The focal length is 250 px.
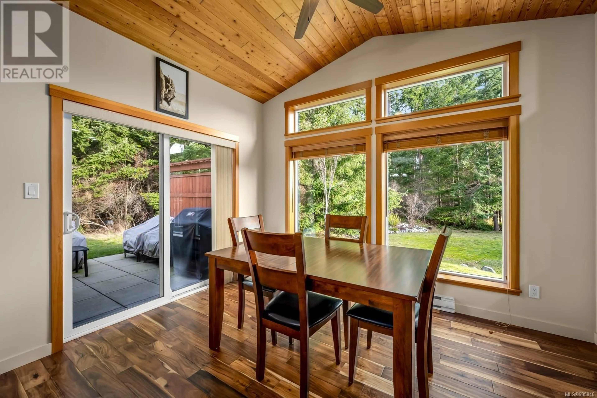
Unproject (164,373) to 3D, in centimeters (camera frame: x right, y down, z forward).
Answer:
(-91, 120, 169)

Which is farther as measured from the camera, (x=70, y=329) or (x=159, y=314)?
(x=159, y=314)

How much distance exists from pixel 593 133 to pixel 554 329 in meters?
1.71

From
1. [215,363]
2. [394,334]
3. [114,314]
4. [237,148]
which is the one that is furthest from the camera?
[237,148]

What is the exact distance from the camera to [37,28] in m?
1.89

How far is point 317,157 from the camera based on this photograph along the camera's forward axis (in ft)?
11.7

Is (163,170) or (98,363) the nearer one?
(98,363)

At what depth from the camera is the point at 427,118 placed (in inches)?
107

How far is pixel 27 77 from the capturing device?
1.84 m

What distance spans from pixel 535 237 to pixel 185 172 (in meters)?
3.69

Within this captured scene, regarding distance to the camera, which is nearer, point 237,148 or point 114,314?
point 114,314

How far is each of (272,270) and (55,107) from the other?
215 centimetres

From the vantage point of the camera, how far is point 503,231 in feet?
8.19

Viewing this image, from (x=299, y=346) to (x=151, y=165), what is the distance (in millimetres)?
2337

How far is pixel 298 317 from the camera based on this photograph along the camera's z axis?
151 cm

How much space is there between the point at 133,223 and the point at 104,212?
0.98ft

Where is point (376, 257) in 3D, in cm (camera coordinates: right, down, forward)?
(57, 43, 182)

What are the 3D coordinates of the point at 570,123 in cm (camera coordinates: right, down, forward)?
(235, -65, 213)

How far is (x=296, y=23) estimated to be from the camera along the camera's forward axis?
2.65 metres

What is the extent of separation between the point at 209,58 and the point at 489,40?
295 cm

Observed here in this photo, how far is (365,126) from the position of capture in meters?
3.11

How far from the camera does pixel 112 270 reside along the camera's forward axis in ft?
8.29

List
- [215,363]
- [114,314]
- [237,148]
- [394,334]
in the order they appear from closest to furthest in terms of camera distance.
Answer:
[394,334]
[215,363]
[114,314]
[237,148]
